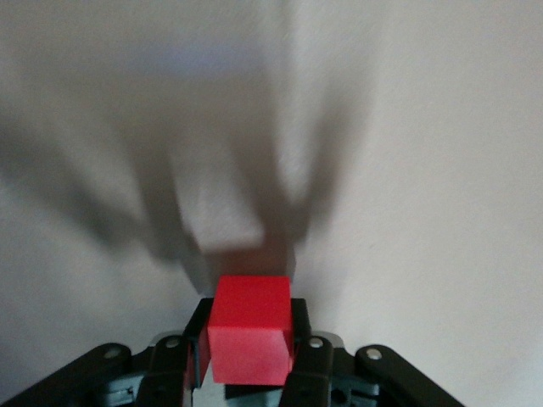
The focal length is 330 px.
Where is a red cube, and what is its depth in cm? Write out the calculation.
Location: (249, 328)
Opposite edges: (250, 275), (250, 384)
Size in the image = 384 - 275 = 109 px
Physical size ≈ 4.6 cm
Depth = focal length · physical size / size in the image = 330 · 4.6 / 109 = 13.9 cm
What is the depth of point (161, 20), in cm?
10.2
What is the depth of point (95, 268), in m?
0.153
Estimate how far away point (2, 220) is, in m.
0.133
